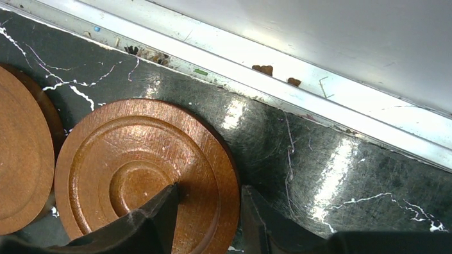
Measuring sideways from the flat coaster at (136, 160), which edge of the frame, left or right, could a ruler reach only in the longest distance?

right

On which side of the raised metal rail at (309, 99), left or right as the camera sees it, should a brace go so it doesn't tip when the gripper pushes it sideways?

right

